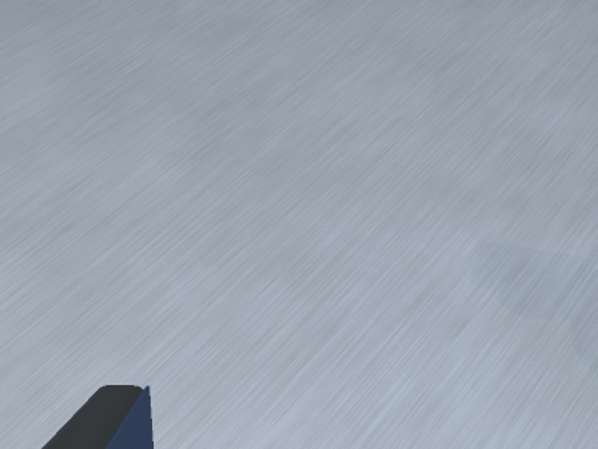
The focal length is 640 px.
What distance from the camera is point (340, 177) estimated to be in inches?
13.51

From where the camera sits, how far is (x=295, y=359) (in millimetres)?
284

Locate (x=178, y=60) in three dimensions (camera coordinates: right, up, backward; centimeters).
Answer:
(-7.6, 10.3, -40.4)

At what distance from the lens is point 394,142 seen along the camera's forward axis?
35.6 cm

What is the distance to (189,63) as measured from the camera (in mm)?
401

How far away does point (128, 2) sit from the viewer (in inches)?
17.33

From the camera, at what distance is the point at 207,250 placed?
0.320 meters

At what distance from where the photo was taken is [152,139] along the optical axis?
0.365m

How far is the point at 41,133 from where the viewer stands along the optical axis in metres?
0.371

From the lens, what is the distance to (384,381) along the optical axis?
0.906 ft

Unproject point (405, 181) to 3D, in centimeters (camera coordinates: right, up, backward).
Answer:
(5.7, 2.3, -33.9)
